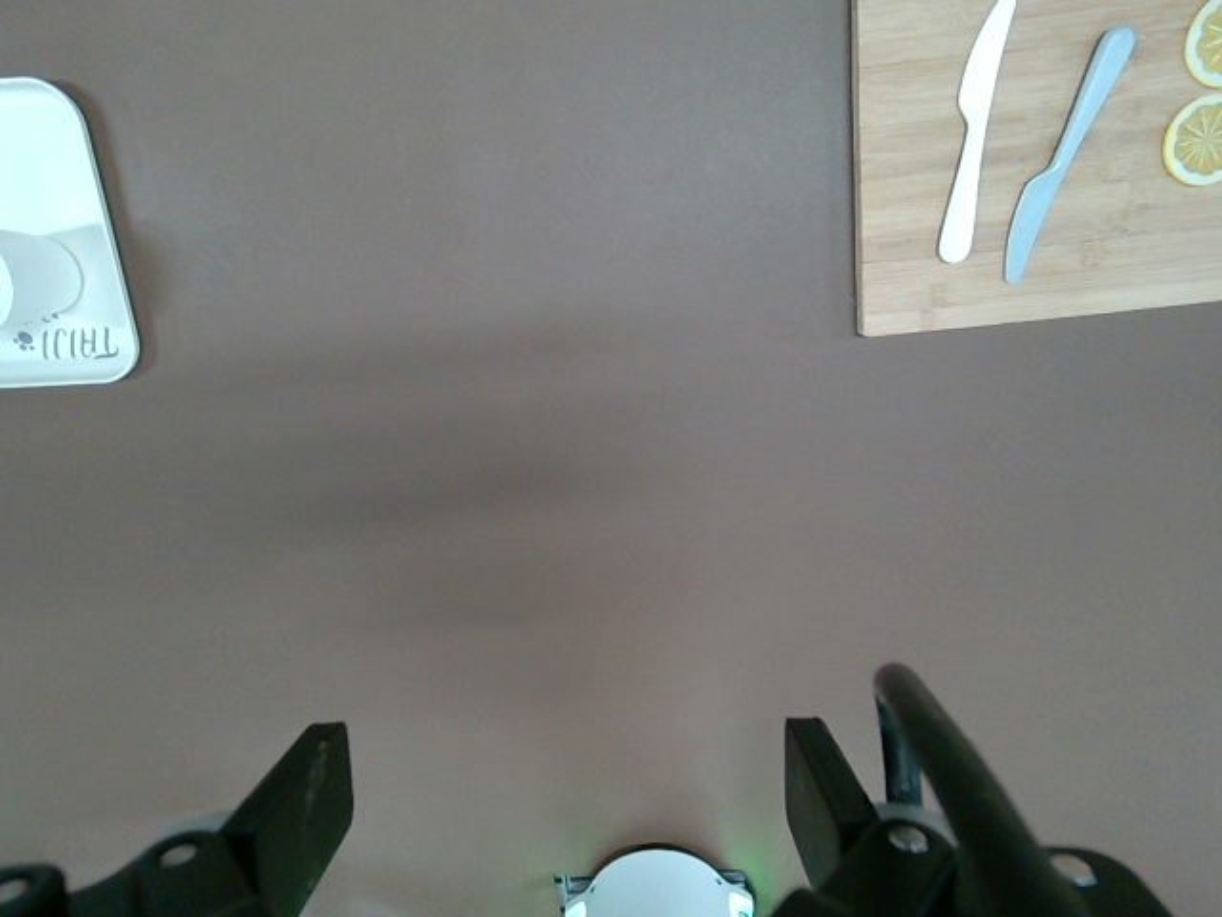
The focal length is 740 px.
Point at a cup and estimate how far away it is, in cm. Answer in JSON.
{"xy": [41, 272], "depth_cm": 56.2}
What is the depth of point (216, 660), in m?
0.667
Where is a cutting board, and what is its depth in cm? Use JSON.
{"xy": [1131, 237], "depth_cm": 54.4}
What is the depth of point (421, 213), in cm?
55.3
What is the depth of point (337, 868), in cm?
73.3
